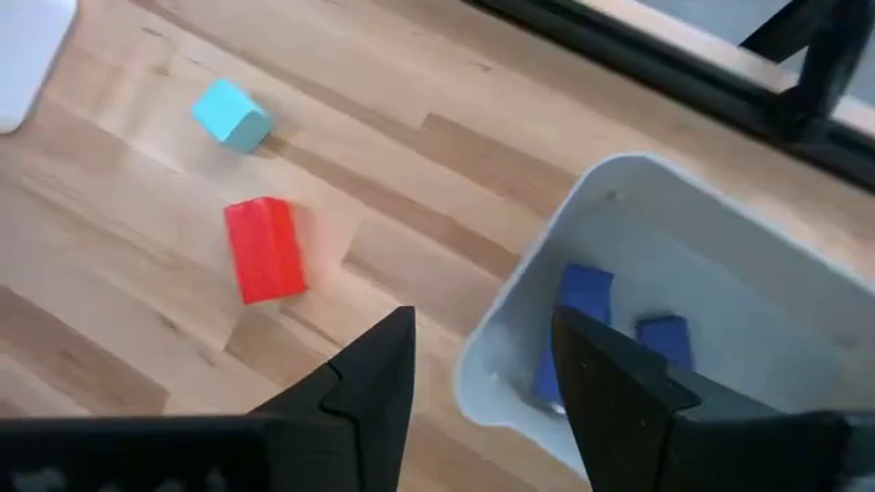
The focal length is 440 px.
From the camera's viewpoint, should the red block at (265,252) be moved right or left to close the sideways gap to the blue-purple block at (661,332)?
Right
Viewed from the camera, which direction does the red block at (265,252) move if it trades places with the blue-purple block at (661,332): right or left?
Right
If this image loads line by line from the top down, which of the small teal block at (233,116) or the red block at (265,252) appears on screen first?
The small teal block
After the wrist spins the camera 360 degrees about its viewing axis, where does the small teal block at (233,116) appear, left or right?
Left
